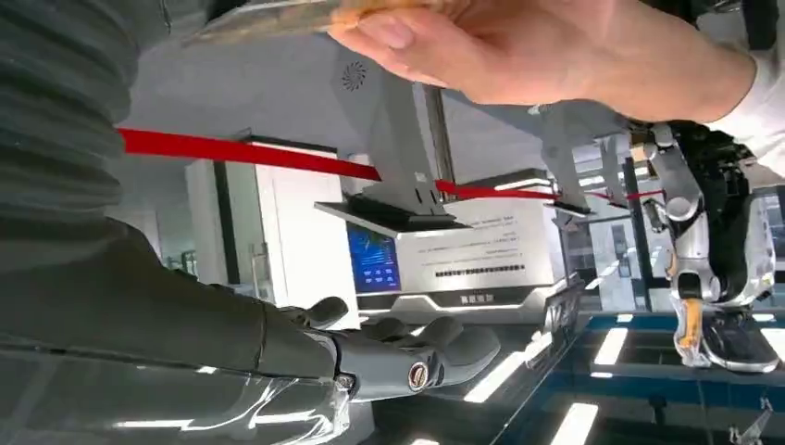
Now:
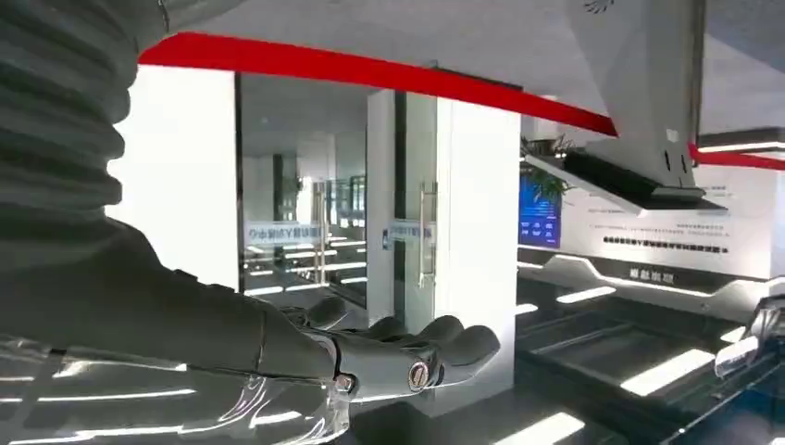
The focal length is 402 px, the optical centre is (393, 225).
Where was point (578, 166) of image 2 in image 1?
[360, 208]
